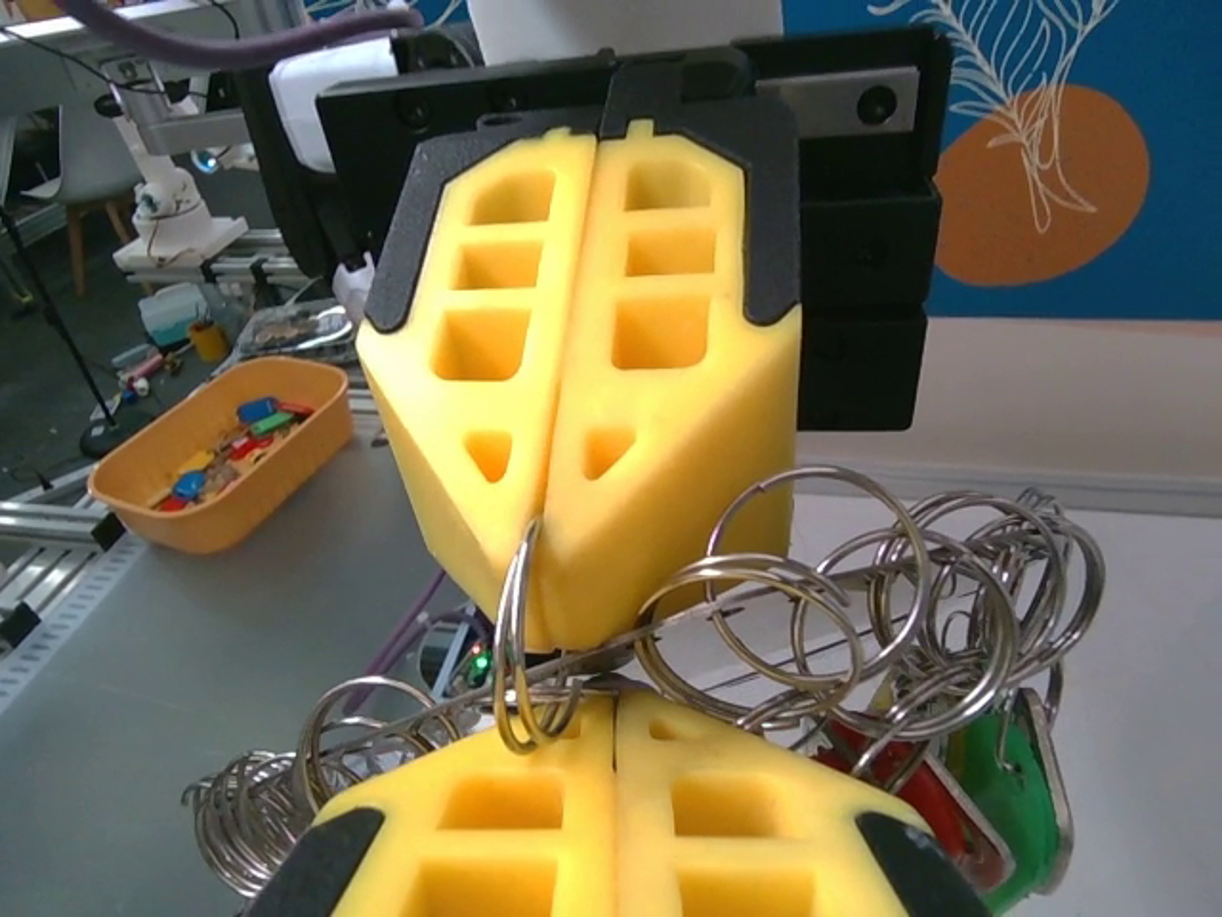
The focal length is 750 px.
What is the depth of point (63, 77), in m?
0.711
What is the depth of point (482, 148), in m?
0.100
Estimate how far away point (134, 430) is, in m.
2.419
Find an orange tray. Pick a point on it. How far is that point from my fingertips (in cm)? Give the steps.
Where the fingertips would meet: pixel (618, 727), depth ≈ 9.4 cm
Orange tray: pixel (138, 472), depth ≈ 73.4 cm
Forward = object depth − fingertip depth = 73.4 − 9.4 = 64.0 cm
Right of the fingertips ≈ -46.4 cm
Down from the fingertips ≈ -2.0 cm
Straight-line distance = √(forward² + right² + down²) = √(64.0² + (-46.4)² + (-2.0)²) = 79.1 cm
